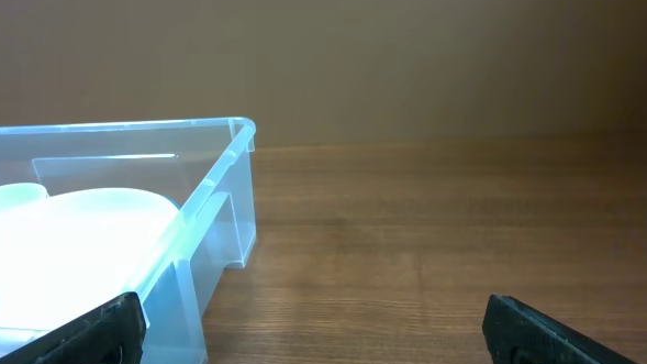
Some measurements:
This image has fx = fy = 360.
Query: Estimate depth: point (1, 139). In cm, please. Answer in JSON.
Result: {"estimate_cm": 41.6}
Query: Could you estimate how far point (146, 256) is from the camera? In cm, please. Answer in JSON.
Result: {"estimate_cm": 19.4}
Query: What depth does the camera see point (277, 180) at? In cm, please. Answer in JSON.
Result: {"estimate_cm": 53.3}
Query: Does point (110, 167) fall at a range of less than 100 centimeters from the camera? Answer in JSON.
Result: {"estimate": true}
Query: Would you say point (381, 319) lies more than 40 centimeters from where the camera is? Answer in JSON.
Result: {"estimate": false}
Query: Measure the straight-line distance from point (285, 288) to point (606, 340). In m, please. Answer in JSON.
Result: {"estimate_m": 0.267}
